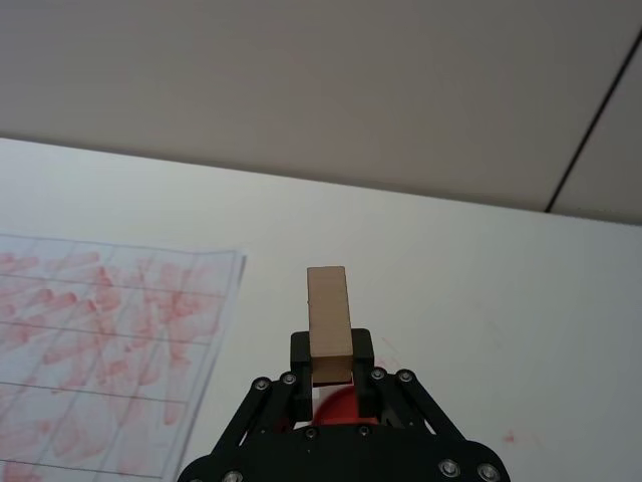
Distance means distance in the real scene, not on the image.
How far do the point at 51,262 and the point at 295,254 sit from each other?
187 millimetres

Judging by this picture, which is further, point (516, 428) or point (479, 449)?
point (516, 428)

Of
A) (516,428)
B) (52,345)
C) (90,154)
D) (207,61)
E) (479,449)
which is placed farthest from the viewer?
(90,154)

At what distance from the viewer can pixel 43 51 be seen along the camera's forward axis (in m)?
0.355

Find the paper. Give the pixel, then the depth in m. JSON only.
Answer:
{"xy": [96, 341], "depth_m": 0.259}

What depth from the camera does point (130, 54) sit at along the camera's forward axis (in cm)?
34.3

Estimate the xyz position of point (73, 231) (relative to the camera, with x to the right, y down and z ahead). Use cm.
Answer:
(-20.2, -0.8, 32.1)

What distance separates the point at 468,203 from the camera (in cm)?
36.0

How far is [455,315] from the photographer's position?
0.283 meters

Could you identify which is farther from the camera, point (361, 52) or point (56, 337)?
point (361, 52)

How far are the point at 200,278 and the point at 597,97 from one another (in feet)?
1.059

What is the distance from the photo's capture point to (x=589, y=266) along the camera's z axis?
0.314 meters

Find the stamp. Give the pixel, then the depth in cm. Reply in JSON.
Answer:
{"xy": [329, 314], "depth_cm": 17.4}

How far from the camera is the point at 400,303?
291 mm

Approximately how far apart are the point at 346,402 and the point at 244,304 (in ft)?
0.346

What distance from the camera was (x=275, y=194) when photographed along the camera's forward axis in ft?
1.205

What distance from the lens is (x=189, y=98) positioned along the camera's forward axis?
36.3 centimetres

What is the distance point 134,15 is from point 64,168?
15.5cm

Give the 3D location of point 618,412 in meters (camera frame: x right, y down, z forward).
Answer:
(0.181, 0.104, 0.237)
